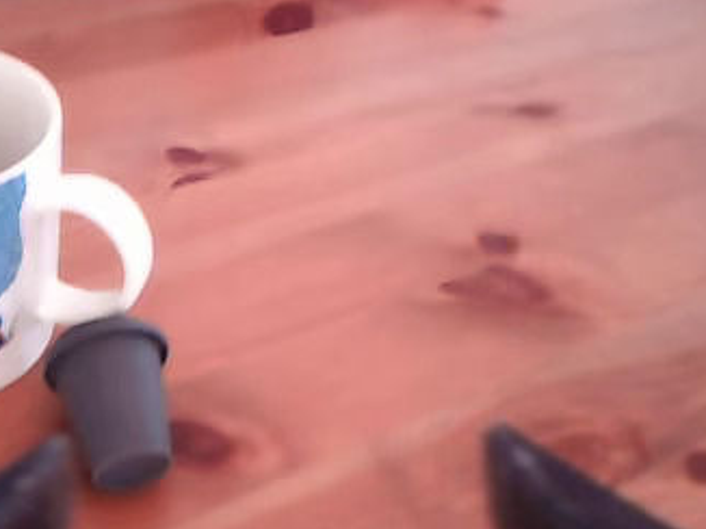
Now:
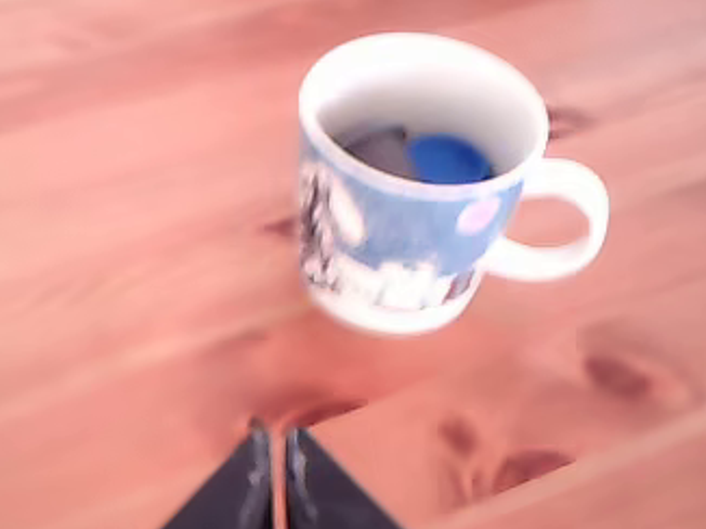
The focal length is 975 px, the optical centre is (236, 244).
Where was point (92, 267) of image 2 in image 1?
out of view
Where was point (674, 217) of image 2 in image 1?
[311, 259]
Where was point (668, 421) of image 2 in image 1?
[247, 493]
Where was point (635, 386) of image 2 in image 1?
[218, 453]
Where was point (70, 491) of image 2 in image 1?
out of view
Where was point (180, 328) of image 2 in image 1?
out of view
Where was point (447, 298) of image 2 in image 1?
out of view
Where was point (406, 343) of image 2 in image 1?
out of view
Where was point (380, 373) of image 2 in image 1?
out of view
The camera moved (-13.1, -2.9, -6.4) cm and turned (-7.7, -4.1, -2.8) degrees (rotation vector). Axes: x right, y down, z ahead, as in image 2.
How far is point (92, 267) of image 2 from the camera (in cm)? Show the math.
Match in image 1: out of view, so can't triangulate
Estimated depth ≈ 37.6 cm
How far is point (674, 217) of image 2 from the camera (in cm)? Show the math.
Match in image 1: (311, 259)
Lens distortion: small
Without the rotation = (311, 259) rotated by (7.7, 4.1, 2.8) degrees = (385, 132)
Parallax in x = 385 - 674 = -289 px
Pixels from centre = 385 - 236 = 149 px
Depth = (focal length × move right - pixels from centre × move ahead) / parallax = (975 × (-13.1) - 149 × (-6.4)) / (-289) = (-12772.5 - (-953.6)) / (-289) = -11818.9 / (-289) = 40.9 cm
